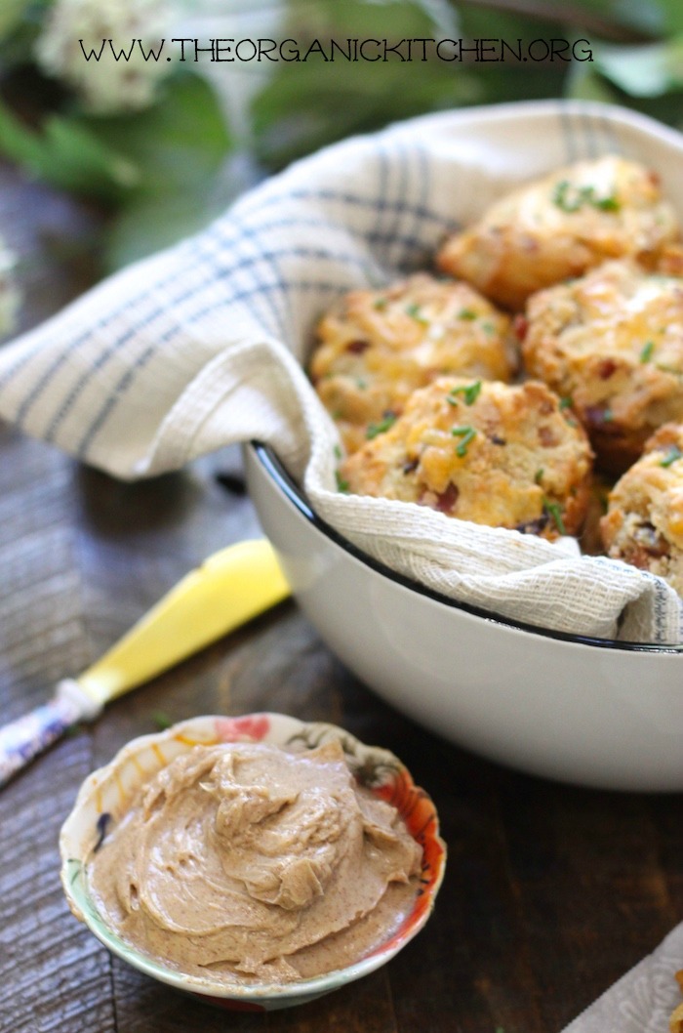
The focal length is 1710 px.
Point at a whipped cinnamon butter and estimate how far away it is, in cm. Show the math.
Location: (255, 865)
Opposite edges: (88, 868), (419, 861)
Size in the image = √((419 − 88)² + (868 − 861)²) = 331 px
Physical size ≈ 8.3 cm
Distance = focal length × physical size ÷ size in the image = 1710 × 8.3 ÷ 331 = 42.9 cm
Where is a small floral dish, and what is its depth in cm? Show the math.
Location: (246, 728)
Opposite edges: (60, 837), (444, 852)
Size in the image = √((444 − 60)² + (852 − 837)²) = 384 px
Physical size ≈ 10.1 cm
Distance = focal length × physical size ÷ size in the image = 1710 × 10.1 ÷ 384 = 45.0 cm
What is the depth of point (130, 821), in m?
0.446
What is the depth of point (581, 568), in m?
0.424
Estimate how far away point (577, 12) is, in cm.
67.7
